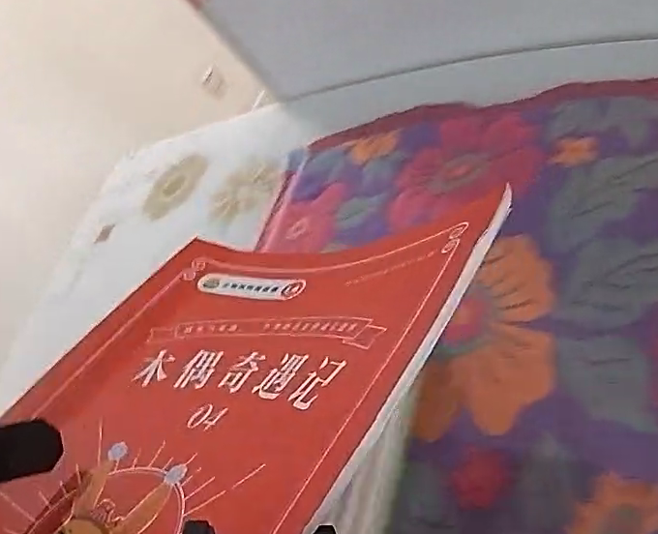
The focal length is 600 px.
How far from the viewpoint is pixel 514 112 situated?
377 mm

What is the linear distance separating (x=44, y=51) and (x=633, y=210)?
164.4 centimetres

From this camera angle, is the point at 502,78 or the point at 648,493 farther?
the point at 502,78

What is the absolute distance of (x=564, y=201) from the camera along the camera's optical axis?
0.305 meters

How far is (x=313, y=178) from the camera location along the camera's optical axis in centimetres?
44.1

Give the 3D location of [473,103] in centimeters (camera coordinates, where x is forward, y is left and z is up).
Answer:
(41.4, -10.5, 12.1)

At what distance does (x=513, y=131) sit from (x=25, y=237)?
137.7 cm

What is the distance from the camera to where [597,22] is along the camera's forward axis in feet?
1.255

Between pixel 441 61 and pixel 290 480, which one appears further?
pixel 441 61

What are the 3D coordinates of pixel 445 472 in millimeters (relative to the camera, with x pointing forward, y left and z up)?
(251, -53, -89)

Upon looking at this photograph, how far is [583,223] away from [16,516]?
0.936 feet

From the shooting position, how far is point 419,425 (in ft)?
0.893

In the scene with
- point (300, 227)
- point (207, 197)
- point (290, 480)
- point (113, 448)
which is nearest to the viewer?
point (290, 480)

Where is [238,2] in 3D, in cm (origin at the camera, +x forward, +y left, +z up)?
(47.5, 6.9, 23.0)

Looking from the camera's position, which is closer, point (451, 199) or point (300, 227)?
point (451, 199)

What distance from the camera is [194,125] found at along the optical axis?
1907 mm

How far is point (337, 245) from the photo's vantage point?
37.6 cm

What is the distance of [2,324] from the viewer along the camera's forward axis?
134.4 centimetres

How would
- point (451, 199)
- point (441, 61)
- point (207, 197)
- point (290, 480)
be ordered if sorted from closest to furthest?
point (290, 480) < point (451, 199) < point (441, 61) < point (207, 197)

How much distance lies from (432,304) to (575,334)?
0.144 metres

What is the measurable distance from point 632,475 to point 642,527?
22mm

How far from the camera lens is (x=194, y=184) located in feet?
1.876

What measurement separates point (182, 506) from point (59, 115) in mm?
1625
